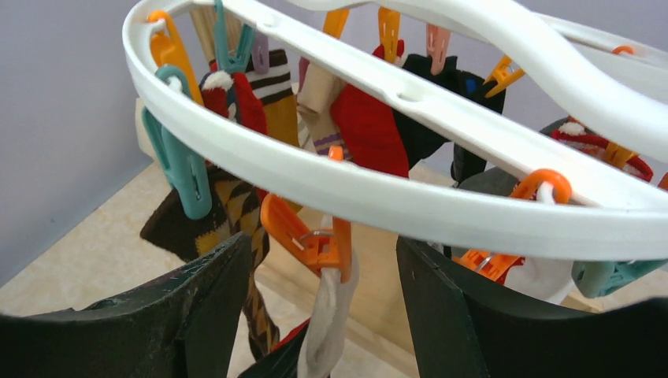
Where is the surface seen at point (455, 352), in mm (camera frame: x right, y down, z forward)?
(30, 39, 82)

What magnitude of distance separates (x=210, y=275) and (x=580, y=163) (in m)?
0.122

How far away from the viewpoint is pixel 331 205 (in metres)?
0.101

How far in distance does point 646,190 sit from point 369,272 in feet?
1.682

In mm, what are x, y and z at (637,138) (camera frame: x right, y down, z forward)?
(123, -21, 136)

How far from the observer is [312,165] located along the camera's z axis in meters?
0.097

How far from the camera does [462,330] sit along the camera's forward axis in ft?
0.256

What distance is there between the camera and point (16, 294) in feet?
1.845

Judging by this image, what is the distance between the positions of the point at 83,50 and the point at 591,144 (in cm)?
71.8

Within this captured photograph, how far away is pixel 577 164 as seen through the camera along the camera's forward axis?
4.35 inches

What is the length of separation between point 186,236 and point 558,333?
163mm

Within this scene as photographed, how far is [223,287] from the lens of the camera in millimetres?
109

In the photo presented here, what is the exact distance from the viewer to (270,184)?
0.344ft

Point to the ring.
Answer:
(378,192)

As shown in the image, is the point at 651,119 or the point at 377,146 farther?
the point at 377,146

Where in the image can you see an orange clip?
(316,236)

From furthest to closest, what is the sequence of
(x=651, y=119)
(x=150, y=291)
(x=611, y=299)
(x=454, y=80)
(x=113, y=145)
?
1. (x=113, y=145)
2. (x=611, y=299)
3. (x=454, y=80)
4. (x=651, y=119)
5. (x=150, y=291)

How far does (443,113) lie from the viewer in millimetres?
132

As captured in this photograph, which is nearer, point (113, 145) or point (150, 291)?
point (150, 291)
